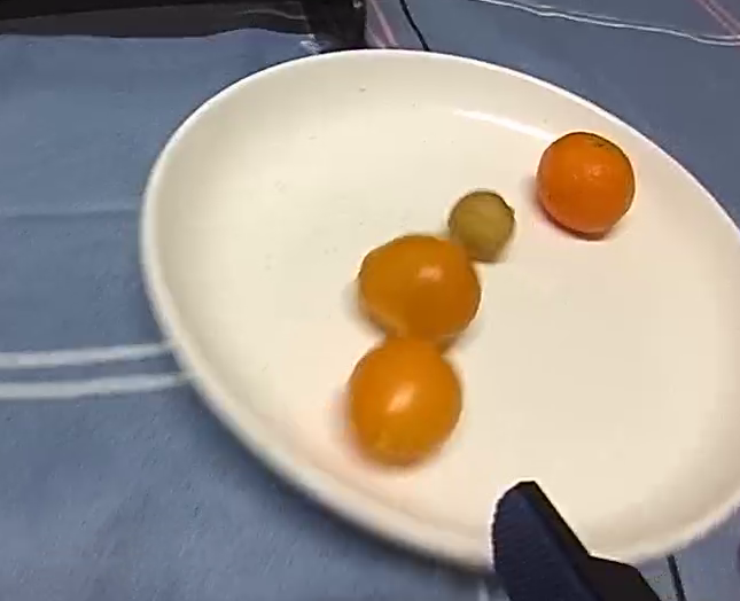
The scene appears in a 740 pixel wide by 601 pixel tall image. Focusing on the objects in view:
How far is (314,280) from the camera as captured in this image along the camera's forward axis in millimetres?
262

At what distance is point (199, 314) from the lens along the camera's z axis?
0.219m

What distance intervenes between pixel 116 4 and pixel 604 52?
32.2 centimetres

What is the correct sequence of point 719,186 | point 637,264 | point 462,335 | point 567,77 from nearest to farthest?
point 462,335 → point 637,264 → point 719,186 → point 567,77

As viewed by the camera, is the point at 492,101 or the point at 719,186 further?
the point at 719,186

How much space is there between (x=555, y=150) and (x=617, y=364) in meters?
0.096

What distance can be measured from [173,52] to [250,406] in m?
0.248

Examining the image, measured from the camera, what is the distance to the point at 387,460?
0.654 feet

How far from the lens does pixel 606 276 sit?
0.976 feet

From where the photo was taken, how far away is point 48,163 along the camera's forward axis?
0.290 m

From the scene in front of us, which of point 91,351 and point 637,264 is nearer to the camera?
point 91,351

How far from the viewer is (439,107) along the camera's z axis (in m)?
0.336

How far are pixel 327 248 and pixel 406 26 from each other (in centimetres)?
22.4

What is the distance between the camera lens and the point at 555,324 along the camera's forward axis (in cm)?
27.3

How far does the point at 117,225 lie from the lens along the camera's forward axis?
273 mm

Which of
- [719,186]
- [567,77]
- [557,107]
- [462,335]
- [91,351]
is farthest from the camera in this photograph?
[567,77]

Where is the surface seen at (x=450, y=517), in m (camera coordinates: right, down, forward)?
(0.026, 0.065, 0.206)

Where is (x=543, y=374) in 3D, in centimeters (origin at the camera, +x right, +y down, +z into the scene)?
(6.5, 2.7, 25.5)

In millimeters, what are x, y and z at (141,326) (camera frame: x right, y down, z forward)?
(-81, 9, 241)

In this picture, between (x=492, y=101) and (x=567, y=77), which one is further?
(x=567, y=77)

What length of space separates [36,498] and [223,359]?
7.3cm

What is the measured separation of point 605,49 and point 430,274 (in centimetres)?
32.0

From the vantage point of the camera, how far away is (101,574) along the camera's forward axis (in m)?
0.180
